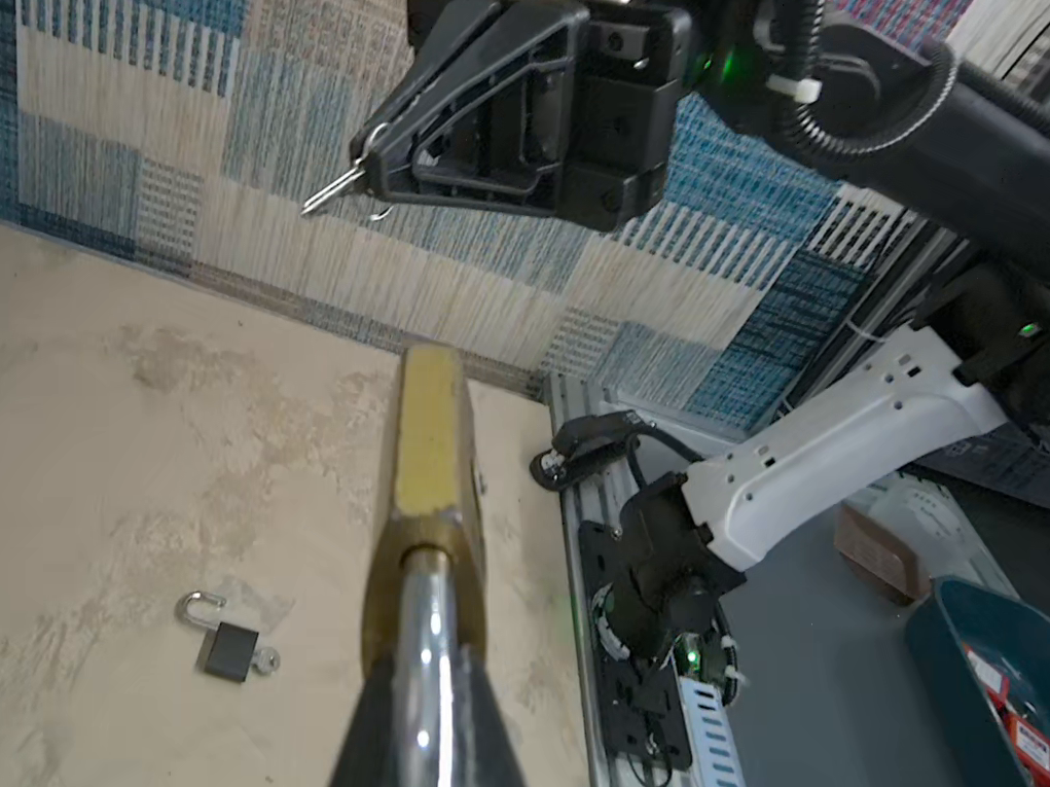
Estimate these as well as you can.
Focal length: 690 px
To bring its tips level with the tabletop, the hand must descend 39.1 centimeters.
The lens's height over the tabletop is 48.3 centimeters.
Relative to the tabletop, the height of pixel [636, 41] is 44.1 centimeters.
